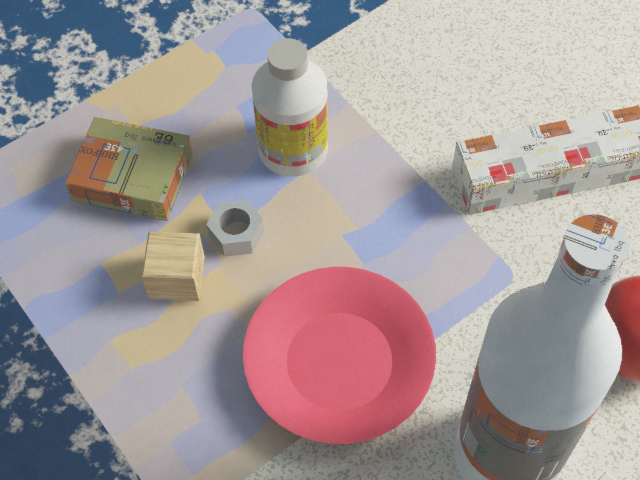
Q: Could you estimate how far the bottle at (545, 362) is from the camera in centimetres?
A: 55.7 centimeters
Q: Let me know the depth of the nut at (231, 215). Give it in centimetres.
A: 84.4 centimeters
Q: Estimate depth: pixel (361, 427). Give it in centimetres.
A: 74.8 centimeters
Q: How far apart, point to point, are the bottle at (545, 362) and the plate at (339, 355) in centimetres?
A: 25.5 centimeters
